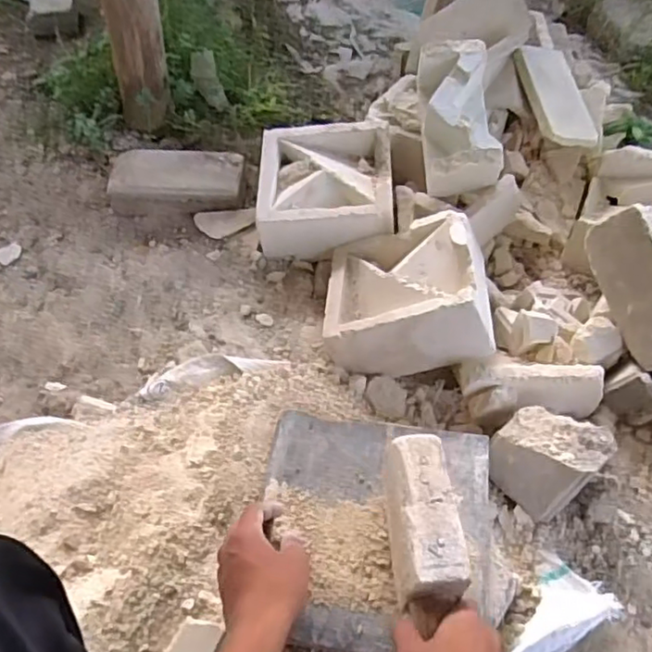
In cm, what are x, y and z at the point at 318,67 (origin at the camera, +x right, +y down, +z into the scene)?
(-1.7, -56.0, 135.6)

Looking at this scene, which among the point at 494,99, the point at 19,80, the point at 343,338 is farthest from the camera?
the point at 19,80

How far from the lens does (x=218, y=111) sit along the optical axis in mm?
1163

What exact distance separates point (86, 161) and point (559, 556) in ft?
3.19

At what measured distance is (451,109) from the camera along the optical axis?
35.31 inches

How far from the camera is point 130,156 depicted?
1054mm

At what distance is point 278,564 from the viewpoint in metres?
0.52

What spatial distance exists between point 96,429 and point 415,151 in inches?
25.45

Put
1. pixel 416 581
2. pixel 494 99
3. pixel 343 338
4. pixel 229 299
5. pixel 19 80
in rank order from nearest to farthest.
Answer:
pixel 416 581 → pixel 343 338 → pixel 229 299 → pixel 494 99 → pixel 19 80

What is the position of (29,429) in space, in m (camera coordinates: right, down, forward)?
(-0.374, 0.130, 0.789)

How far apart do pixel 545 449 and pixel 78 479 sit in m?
0.52

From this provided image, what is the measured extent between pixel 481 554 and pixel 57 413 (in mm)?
545

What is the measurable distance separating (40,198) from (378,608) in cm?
85.3

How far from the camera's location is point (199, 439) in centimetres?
73.2

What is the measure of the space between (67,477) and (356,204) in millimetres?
528

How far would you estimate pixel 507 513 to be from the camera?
0.73 m

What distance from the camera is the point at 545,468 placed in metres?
0.70

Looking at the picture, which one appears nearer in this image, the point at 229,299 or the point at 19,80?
the point at 229,299

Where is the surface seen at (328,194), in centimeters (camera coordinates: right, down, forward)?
(0.3, -19.5, 93.1)

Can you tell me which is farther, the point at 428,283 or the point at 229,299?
the point at 229,299

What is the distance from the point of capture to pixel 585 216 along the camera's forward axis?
103.5cm

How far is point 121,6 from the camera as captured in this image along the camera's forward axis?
0.99 metres

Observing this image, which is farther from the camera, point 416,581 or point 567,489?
point 567,489
